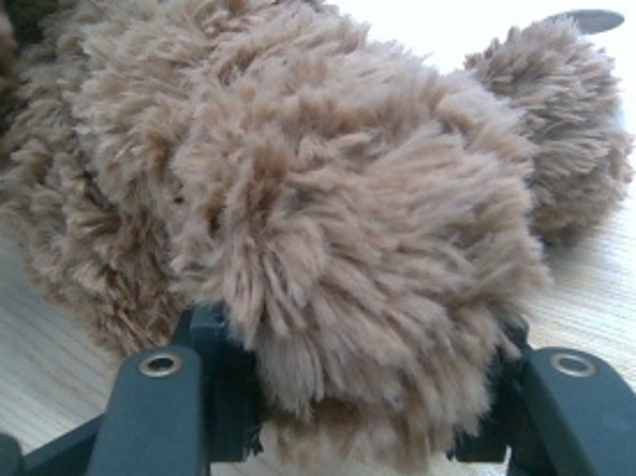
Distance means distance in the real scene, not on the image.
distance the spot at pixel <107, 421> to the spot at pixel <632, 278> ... 7 in.
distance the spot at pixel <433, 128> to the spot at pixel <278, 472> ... 4 in.
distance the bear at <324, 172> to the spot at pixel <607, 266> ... 6 in.
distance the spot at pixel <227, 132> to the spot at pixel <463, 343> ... 2 in.
